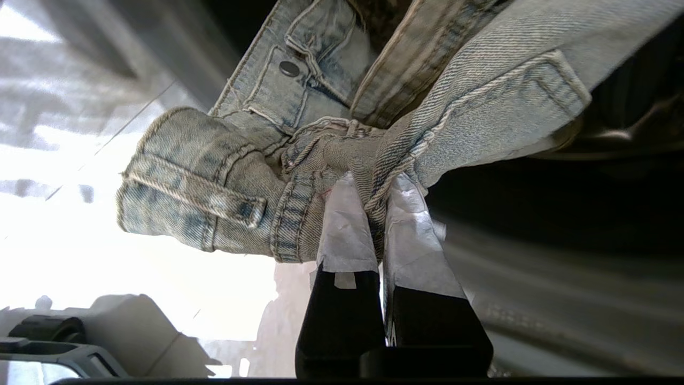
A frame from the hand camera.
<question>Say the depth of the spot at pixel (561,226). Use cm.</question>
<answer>The camera is 29 cm from the spot at pixel (561,226).</answer>
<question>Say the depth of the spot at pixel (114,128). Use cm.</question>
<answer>The camera is 68 cm from the spot at pixel (114,128).</answer>
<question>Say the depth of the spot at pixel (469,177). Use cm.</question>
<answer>The camera is 37 cm from the spot at pixel (469,177).</answer>
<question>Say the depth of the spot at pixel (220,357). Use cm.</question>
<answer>The camera is 65 cm from the spot at pixel (220,357).</answer>
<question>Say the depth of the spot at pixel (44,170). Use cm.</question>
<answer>The camera is 64 cm from the spot at pixel (44,170).</answer>
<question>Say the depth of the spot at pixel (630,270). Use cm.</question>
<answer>The camera is 25 cm from the spot at pixel (630,270).</answer>
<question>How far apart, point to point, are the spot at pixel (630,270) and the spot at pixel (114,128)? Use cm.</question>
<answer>About 82 cm apart.</answer>
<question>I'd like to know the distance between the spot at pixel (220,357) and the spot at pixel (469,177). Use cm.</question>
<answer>Estimated: 57 cm.</answer>
